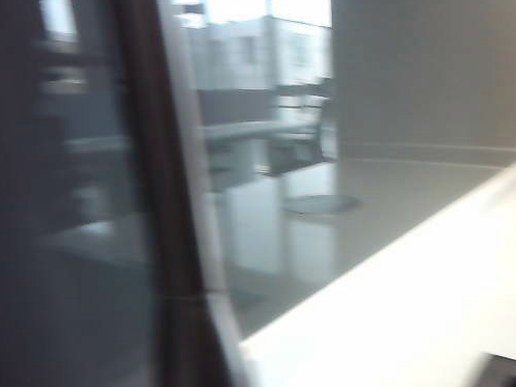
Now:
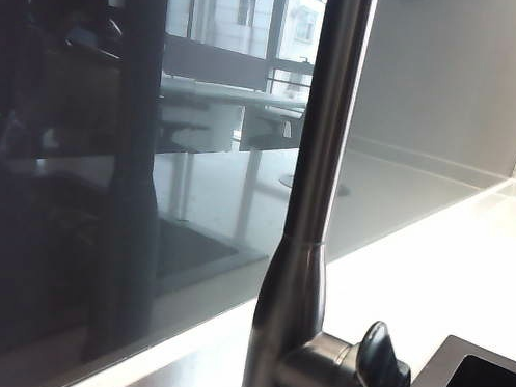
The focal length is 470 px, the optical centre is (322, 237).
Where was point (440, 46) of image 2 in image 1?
[401, 17]
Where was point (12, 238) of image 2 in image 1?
out of view
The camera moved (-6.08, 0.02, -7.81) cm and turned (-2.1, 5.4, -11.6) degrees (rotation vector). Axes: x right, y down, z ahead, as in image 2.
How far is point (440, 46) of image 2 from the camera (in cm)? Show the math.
Same point in image 1: (401, 17)
Lens distortion: small
With the camera's turn undone = (401, 17) rotated by (2.1, -5.4, 11.6) degrees = (402, 16)
Shift in x = 402 - 440 = -38 px
Pixels from centre = 402 - 322 = 80 px
Depth = (focal length * move right - pixels from centre * move ahead) / shift = (470 * (-6.08) - 80 * (-7.81)) / (-38) = (-2857.6 - (-624.8)) / (-38) = -2232.8 / (-38) = 58.8 cm
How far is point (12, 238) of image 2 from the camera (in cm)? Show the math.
Same point in image 1: out of view, so can't triangulate
Depth ≈ 19.4 cm
